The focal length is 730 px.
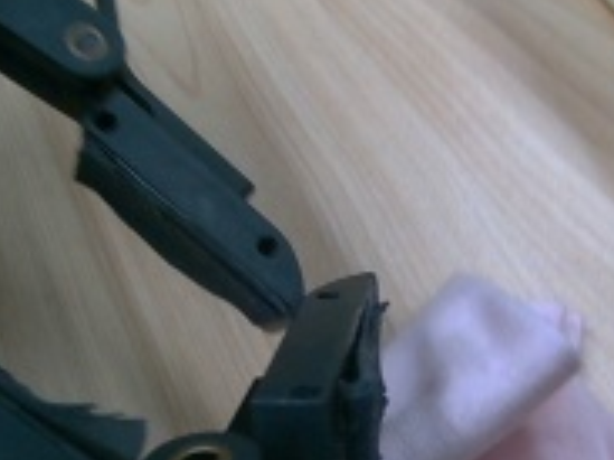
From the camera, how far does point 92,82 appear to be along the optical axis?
0.375 feet

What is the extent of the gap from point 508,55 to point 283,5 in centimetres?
7.6

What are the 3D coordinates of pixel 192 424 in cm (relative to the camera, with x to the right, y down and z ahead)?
(-2.4, 4.2, 16.4)

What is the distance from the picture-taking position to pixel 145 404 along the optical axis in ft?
0.556

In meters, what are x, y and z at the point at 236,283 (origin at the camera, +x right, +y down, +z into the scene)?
(-0.010, 0.008, 0.112)

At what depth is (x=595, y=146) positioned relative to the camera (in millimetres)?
190

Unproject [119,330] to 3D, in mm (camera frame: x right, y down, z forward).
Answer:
(-43, 24, 182)

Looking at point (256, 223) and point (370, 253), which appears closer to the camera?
point (256, 223)

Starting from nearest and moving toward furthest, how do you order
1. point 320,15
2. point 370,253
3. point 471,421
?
point 471,421
point 370,253
point 320,15

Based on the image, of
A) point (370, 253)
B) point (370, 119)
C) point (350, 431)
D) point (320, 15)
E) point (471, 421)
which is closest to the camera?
point (350, 431)

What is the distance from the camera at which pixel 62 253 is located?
20.0cm

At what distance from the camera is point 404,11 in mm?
235

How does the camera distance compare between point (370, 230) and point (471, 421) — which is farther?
point (370, 230)

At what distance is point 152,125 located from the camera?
0.374ft

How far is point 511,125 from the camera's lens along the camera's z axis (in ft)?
0.654

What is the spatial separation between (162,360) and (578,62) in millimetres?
143

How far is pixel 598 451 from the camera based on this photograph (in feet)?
0.415

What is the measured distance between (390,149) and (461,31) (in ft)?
0.171

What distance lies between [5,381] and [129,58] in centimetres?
15.6

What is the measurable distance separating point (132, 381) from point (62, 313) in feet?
0.091

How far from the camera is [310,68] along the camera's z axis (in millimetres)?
226

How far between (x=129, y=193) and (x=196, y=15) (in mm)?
149

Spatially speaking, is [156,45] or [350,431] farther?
[156,45]
